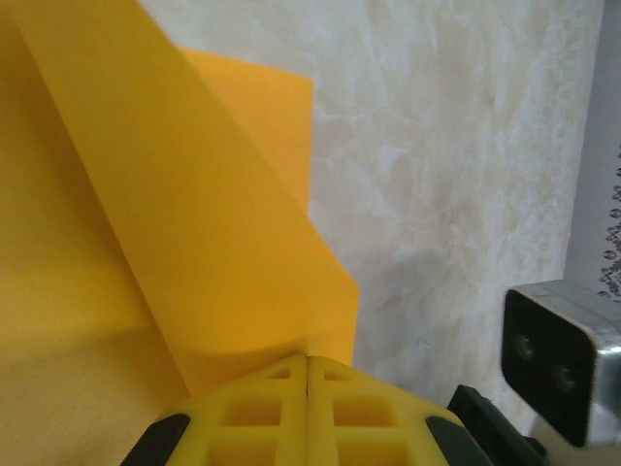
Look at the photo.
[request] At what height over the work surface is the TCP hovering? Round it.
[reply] 2 cm
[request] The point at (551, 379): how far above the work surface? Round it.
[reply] 6 cm
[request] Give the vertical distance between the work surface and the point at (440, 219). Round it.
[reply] 0 cm
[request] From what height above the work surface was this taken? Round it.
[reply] 8 cm
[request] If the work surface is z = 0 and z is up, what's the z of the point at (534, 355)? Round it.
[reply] 6 cm
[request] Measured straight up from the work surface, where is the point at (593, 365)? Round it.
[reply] 7 cm
